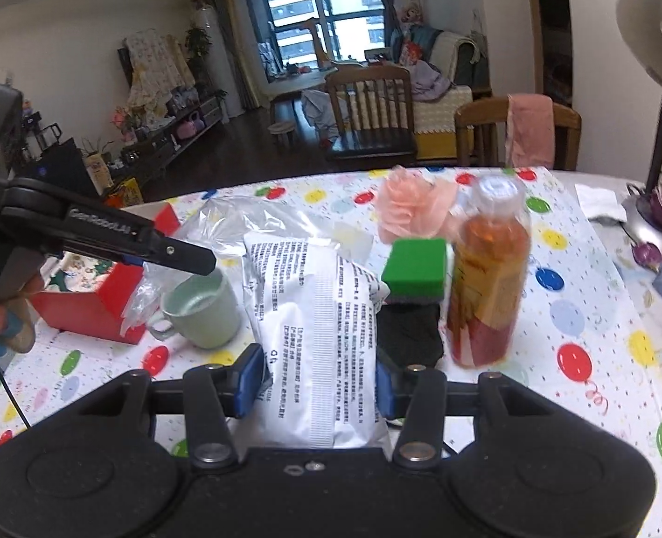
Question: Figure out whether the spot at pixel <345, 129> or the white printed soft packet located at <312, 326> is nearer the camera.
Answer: That's the white printed soft packet located at <312, 326>.

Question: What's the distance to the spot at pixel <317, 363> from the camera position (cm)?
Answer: About 12.2 centimetres from the camera.

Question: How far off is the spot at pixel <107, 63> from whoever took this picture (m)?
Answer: It's roughly 2.435 metres from the lens.

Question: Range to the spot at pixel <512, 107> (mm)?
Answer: Depth: 878 millimetres.

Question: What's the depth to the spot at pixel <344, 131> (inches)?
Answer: That's 71.5 inches.

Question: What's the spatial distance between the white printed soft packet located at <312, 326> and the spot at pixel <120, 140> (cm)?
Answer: approx 354.8 centimetres

